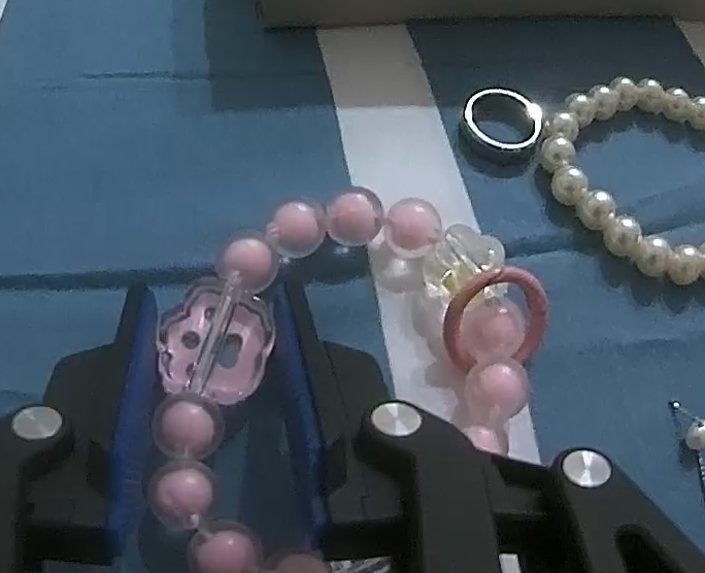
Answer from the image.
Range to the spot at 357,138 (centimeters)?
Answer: 15.7 centimeters
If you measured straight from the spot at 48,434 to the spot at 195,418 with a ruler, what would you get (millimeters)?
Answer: 40 millimeters
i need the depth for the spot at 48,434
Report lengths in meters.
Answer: 0.073 meters
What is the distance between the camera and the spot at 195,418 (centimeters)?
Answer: 11.2 centimeters
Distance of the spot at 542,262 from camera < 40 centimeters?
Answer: yes
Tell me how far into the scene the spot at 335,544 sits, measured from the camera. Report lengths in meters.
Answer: 0.075 meters
